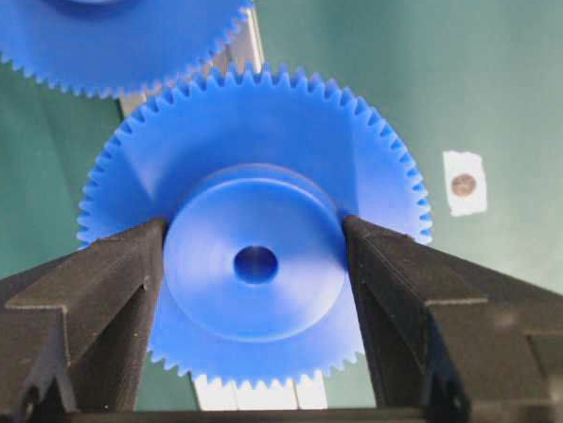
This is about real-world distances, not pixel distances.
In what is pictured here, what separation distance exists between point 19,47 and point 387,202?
0.510ft

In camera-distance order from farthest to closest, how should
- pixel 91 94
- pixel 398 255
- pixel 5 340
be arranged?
pixel 91 94 > pixel 398 255 > pixel 5 340

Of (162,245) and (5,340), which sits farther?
(162,245)

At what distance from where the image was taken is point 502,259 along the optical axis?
1.008 feet

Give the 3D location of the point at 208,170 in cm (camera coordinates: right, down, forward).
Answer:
(-2.0, -1.1, 16.4)

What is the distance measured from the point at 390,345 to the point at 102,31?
0.162 meters

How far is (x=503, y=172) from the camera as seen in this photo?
0.953 ft

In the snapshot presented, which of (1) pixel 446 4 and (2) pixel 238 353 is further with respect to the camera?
(1) pixel 446 4

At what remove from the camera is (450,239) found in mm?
304

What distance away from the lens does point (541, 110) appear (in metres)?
0.279

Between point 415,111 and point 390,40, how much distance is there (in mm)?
35

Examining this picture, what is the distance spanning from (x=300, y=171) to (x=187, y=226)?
1.35 inches

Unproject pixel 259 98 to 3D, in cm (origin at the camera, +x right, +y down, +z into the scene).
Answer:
(-0.6, -2.9, 15.6)

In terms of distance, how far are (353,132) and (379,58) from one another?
0.125 metres

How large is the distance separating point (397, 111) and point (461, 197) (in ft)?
0.178

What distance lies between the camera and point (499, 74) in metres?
0.273

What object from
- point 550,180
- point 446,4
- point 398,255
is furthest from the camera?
point 550,180

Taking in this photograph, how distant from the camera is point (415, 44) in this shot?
270mm

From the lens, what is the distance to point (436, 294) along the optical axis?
0.101 metres

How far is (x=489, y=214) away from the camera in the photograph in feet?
0.979

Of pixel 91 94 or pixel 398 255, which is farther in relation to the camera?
pixel 91 94

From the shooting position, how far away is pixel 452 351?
0.086 m

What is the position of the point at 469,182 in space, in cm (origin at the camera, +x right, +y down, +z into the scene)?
(9.1, -1.4, 29.3)
